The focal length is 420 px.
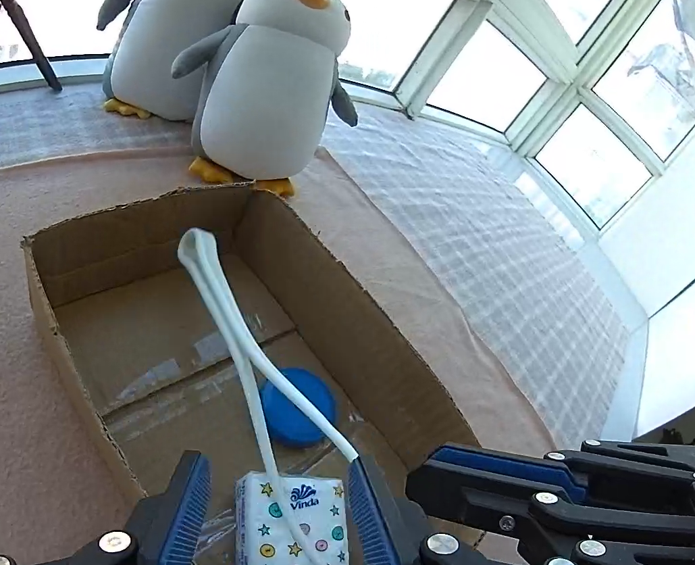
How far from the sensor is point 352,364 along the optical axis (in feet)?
0.892

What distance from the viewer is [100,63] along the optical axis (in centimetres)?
41.4

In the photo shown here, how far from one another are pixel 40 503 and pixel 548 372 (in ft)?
1.719

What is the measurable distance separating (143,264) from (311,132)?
202 mm

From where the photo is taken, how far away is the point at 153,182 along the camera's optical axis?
0.330m

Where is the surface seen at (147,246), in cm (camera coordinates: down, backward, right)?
(-2.6, -24.1, -12.4)

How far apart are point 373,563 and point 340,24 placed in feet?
1.269

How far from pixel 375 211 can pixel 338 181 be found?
56 millimetres

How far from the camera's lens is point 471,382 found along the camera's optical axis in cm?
36.7

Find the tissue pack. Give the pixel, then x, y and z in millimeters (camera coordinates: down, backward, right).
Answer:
(294, 551), at (121, -159, -20)

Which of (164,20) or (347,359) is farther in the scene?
(164,20)

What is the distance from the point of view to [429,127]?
36.17 inches

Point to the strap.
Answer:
[240, 352]

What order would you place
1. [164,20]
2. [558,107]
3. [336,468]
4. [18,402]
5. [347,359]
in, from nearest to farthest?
[18,402] → [336,468] → [347,359] → [164,20] → [558,107]

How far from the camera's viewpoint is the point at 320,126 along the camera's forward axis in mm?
378

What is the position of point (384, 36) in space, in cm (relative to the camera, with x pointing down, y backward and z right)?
(-48.9, -72.0, 9.1)

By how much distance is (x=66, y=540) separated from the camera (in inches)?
5.29

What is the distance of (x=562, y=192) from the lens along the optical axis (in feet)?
4.475
